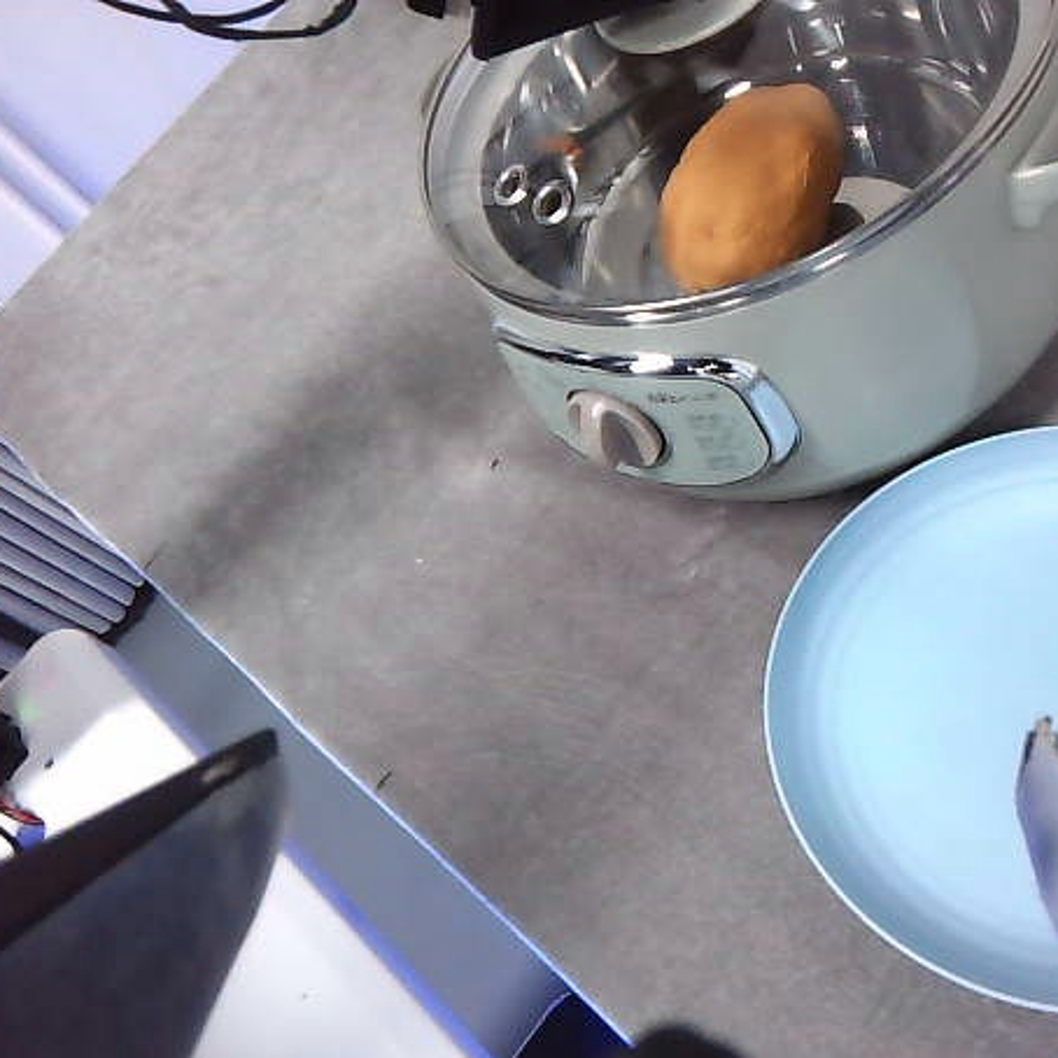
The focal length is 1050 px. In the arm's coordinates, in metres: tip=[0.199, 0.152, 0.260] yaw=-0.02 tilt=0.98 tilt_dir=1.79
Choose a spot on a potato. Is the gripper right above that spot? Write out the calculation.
Potato: at (753, 182)
Spot straight below the gripper: (906, 1047)
Gap right in the image ~ -0.010 m
Gap up in the image ~ 0.283 m
Image right, in the arm's axes = (cos(yaw), sin(yaw)) = (cos(-0.02), sin(-0.02)) = (1.000, -0.020)
Image up, in the arm's axes = (-sin(yaw), cos(yaw)) = (0.020, 1.000)
Move = gap right * image right + gap up * image up = -0.010 * (1.000, -0.020) + 0.283 * (0.020, 1.000) = (-0.004, 0.283) m
Goal = tip + move = (0.199, 0.152) + (-0.004, 0.283) = (0.195, 0.435) m
Length of the move = sqrt((-0.004)**2 + 0.283**2) = 0.283 m
Lined up (within 0.02 m)? 0.283 >= 0.02, so no
